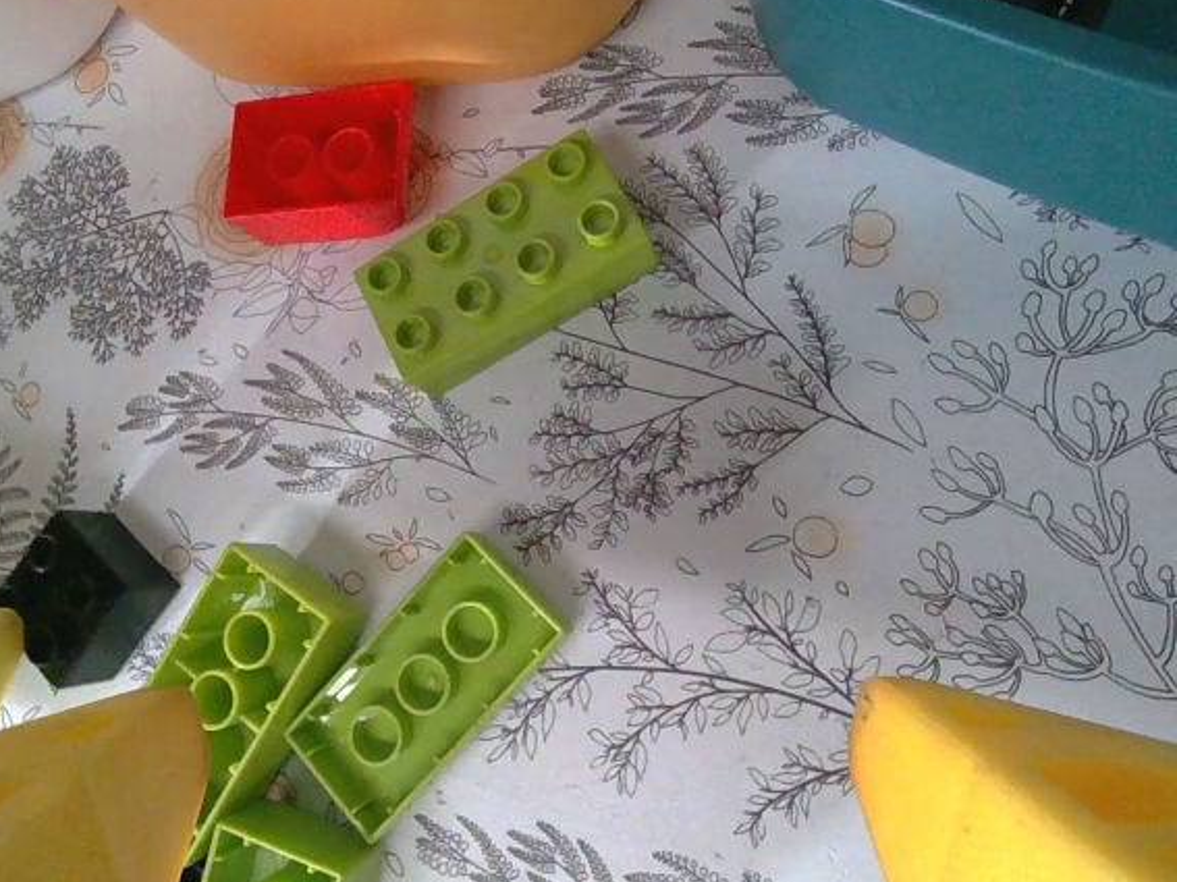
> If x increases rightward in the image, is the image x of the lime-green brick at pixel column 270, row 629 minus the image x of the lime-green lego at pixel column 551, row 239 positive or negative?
negative
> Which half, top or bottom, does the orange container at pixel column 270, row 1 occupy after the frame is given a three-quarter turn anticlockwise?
top
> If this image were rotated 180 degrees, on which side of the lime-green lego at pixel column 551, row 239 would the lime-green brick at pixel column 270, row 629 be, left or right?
right
